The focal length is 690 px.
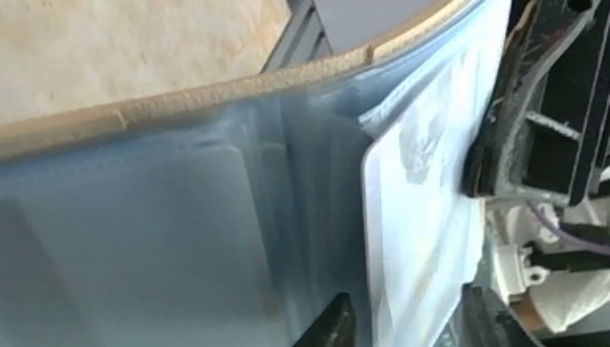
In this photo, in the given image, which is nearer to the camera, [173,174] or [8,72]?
[173,174]

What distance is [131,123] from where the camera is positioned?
12.3cm

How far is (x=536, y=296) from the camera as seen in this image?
1.476 meters

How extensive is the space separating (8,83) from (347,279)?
24.7cm

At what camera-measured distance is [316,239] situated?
0.137 m

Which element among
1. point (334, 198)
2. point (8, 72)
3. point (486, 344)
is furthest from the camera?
point (8, 72)

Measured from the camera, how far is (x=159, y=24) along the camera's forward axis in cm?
46.8

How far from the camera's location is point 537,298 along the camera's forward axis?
147.6 cm

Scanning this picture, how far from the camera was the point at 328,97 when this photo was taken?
125mm

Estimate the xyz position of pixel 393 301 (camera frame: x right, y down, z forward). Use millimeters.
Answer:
(19, 28, 146)

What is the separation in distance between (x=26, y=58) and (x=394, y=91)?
0.263 m

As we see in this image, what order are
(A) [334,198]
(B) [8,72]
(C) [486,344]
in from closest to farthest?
1. (C) [486,344]
2. (A) [334,198]
3. (B) [8,72]

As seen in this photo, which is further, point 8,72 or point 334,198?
point 8,72

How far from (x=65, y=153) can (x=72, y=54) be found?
27.6cm

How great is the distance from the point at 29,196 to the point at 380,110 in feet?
0.202

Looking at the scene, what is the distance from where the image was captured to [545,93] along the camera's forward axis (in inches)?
8.89

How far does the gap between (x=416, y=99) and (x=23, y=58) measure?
26.1 centimetres

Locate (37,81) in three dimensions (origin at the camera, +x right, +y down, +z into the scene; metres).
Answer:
(-0.124, -0.043, 0.352)

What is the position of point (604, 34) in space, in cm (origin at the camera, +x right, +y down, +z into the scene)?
(10.2, -4.8, 22.3)

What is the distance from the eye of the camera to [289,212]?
13.3cm

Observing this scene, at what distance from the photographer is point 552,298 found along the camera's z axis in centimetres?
145.9
